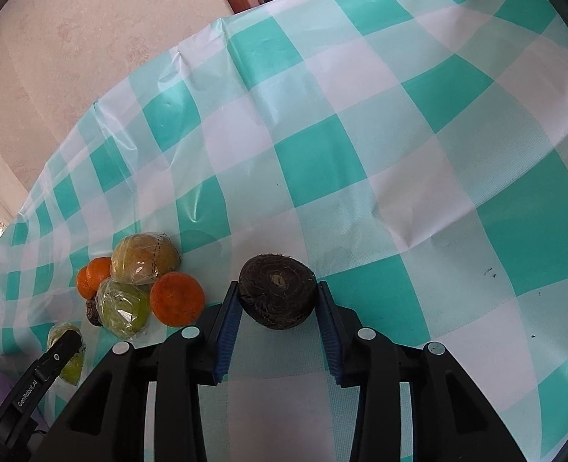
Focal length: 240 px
In the real scene, the spot at pixel (x=237, y=118) and the spot at pixel (x=114, y=398) are separated by 208 mm, point to point.
Looking at the spot at pixel (x=354, y=183) and the spot at pixel (x=114, y=398), what sits nearer the lens is the spot at pixel (x=114, y=398).
Checking the spot at pixel (x=262, y=333) against the spot at pixel (x=119, y=265), the farther from the camera turns out to be the spot at pixel (x=119, y=265).
The spot at pixel (x=420, y=60) is at a depth of 123 mm.
